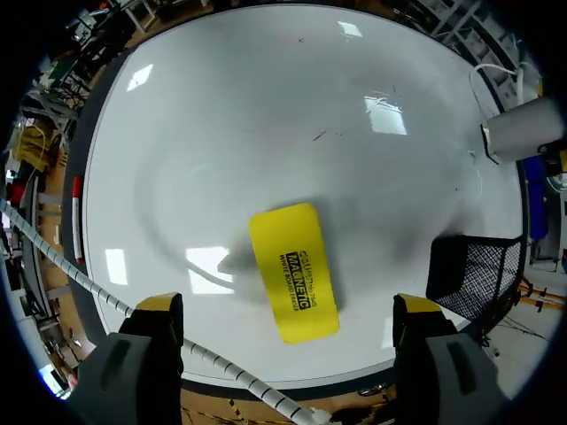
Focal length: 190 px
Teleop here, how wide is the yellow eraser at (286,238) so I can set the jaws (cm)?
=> 4.7
